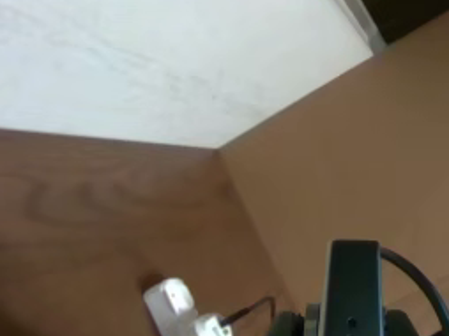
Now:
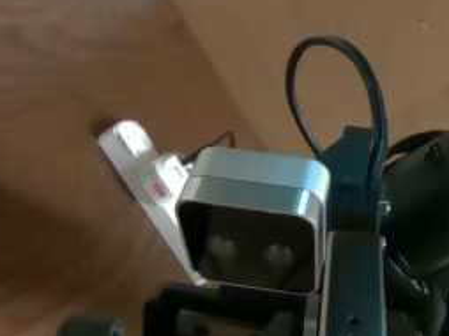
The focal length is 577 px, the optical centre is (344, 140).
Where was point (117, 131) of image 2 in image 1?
[163, 289]
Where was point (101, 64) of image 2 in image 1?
[154, 222]
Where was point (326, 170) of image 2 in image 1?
out of view
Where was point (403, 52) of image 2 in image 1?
[439, 223]
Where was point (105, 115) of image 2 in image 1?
[153, 272]
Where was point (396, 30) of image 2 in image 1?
[432, 202]
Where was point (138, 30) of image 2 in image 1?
[190, 190]
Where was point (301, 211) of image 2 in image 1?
out of view
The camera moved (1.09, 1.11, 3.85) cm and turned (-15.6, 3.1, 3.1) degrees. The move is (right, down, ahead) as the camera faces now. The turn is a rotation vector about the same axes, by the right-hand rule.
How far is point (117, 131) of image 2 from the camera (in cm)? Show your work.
Same point in image 1: (163, 289)
Lens distortion: small
Without the rotation = (163, 289) rotated by (15.6, -3.1, -3.1) degrees = (139, 140)
Disparity in x = 139 - 117 = 22 px
Pixels from centre = 139 - 344 = -205 px
Depth = (focal length * move right - pixels from centre * move ahead) / disparity = (577 * 1.09 - (-205) * 3.85) / 22 = (628.93 - (-789.25)) / 22 = 1418.18 / 22 = 64.5 cm
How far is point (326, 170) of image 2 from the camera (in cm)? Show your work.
Same point in image 1: out of view, so can't triangulate
Depth by eye ≈ 17.0 cm
